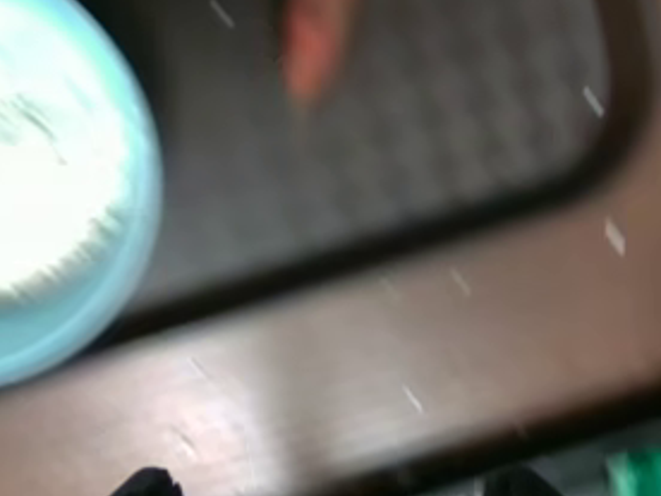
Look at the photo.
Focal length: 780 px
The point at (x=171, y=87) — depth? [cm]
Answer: Approximately 25.1 centimeters.
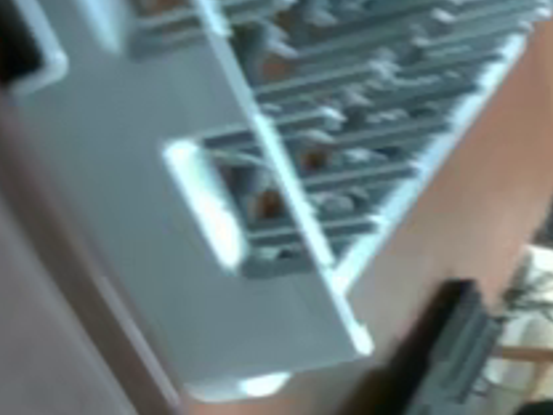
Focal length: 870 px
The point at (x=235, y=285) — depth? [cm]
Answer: Approximately 37.1 centimeters.
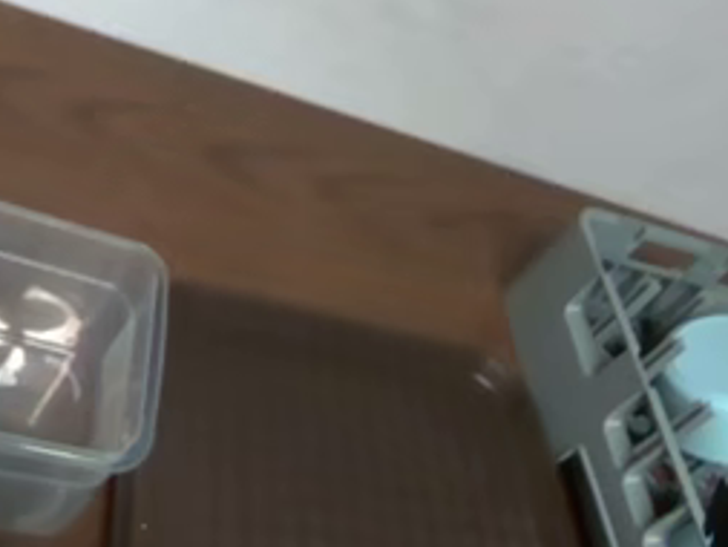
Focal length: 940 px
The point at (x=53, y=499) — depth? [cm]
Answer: Approximately 44.4 centimeters.
